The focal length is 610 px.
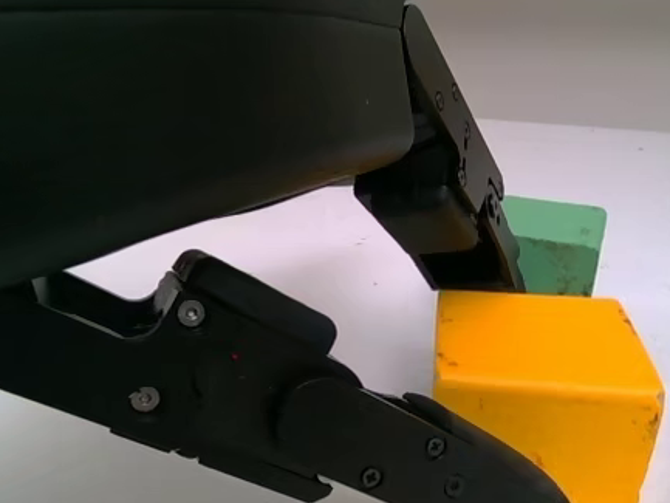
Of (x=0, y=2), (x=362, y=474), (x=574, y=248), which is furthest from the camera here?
(x=574, y=248)

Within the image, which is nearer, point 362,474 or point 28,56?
point 28,56

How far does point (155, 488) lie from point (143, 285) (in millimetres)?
139

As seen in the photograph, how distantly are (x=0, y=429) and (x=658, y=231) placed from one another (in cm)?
31.4

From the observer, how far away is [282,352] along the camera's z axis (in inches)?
3.49

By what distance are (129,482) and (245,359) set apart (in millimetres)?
98

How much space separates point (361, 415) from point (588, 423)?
58 millimetres

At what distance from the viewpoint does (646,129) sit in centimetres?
52.2

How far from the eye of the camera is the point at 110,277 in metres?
0.29

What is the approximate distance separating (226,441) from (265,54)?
0.05 metres

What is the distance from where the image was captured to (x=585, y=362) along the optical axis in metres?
0.12

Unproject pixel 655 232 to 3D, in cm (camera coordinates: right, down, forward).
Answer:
(17.1, -1.0, 31.8)

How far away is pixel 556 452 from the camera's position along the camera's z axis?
0.12 metres

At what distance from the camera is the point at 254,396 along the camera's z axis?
0.09 m

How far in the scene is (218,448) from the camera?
0.09 m

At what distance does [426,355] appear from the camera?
0.22 meters

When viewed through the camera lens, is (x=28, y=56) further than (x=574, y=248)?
No

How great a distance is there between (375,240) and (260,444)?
0.789ft

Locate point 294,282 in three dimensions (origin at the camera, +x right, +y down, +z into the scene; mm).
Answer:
(-18, 14, 281)

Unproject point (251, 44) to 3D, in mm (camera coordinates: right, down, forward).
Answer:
(-8, -21, 62)

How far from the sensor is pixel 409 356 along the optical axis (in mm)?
221

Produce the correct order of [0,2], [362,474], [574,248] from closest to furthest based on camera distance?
[0,2]
[362,474]
[574,248]
